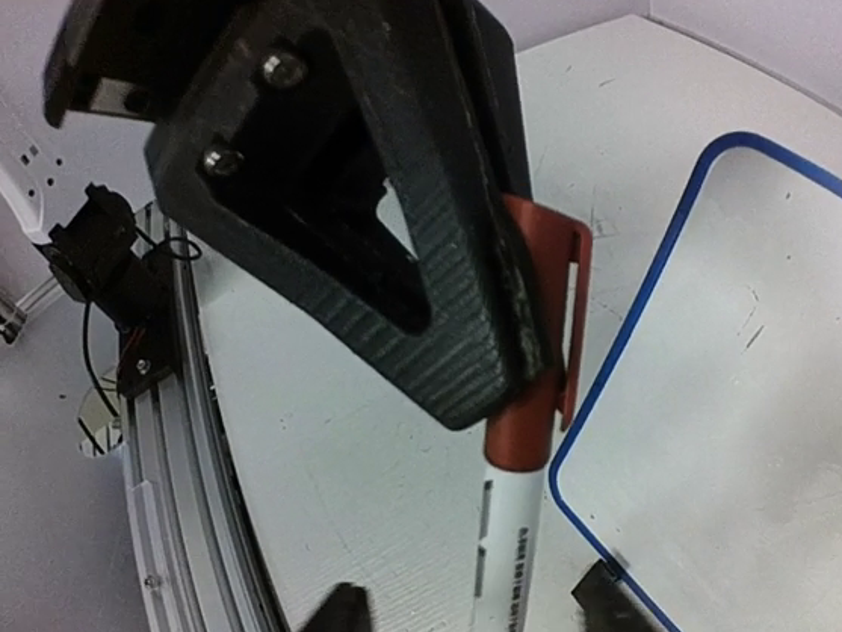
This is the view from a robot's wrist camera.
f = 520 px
**Question:** If the camera swivels sideways, in which direction, right or left, does the whiteboard located at (761, 457) get centred before it is lost?
**Answer:** Right.

**Question:** If the left half of the photo were blacked out, could you still see the whiteboard located at (761, 457)?
**Answer:** Yes.

